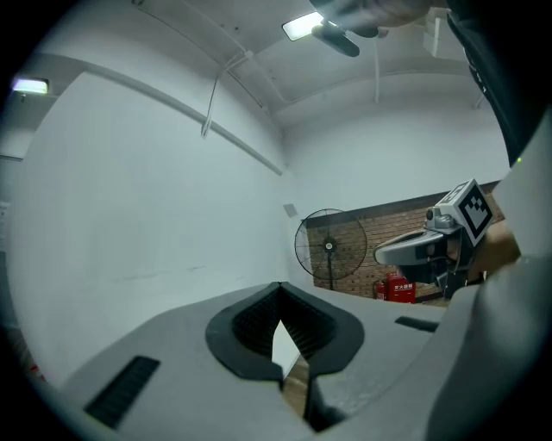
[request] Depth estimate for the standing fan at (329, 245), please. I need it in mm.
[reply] about 1295 millimeters
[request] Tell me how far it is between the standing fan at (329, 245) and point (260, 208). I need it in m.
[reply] about 0.831 meters
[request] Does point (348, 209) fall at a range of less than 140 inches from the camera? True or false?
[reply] true
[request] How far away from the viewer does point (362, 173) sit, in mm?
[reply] about 1488 millimeters
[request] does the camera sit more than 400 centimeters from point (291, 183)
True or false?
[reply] false
